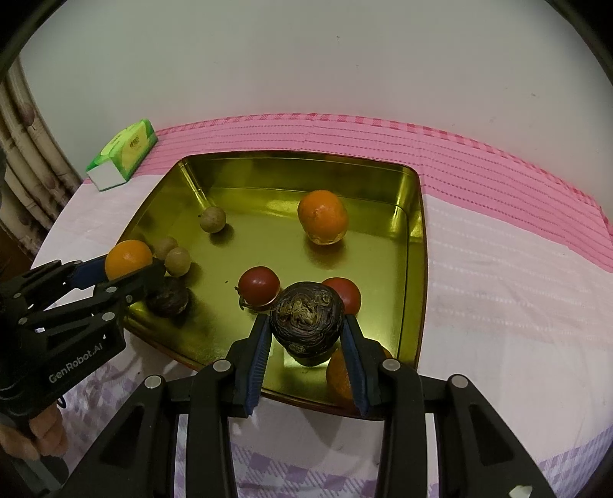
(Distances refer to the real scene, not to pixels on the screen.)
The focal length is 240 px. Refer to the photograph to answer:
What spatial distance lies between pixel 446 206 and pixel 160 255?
0.905 feet

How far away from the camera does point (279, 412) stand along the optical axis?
5.19 inches

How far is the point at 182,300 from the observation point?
167 mm

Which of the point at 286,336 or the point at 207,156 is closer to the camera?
the point at 286,336

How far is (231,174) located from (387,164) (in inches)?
6.08

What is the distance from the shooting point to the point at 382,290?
0.168 metres

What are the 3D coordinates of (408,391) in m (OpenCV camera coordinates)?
(0.033, 0.042, 0.062)

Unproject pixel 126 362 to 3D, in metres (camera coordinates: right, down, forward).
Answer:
(-0.162, 0.093, 0.154)

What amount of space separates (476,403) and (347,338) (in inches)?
2.44

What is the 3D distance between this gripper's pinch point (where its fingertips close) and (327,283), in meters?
0.031

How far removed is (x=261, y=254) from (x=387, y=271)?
0.103 m

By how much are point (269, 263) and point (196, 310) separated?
0.072m

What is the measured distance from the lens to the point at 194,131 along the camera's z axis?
1.153 ft

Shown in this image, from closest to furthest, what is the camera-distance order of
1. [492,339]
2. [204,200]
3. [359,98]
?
[492,339]
[204,200]
[359,98]

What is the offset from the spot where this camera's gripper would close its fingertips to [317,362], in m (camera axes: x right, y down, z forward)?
(0.007, 0.031, 0.016)

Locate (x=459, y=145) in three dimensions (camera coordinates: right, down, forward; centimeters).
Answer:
(21.7, -16.2, 25.1)

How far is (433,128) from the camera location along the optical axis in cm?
27.4

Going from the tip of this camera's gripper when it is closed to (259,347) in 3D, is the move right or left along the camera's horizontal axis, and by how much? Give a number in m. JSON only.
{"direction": "left", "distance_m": 0.020}

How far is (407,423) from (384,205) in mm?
188

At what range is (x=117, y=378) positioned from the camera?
14.5 centimetres

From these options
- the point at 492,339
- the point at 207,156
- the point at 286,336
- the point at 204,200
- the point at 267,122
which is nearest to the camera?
the point at 286,336

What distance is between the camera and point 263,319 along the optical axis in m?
0.112

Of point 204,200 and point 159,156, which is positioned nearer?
point 204,200

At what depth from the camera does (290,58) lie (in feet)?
0.813

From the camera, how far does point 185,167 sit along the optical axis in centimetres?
21.8

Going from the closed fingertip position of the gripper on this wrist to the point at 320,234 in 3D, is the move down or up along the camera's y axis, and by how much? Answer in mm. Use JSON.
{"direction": "up", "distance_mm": 55}

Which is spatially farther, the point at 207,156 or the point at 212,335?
the point at 207,156
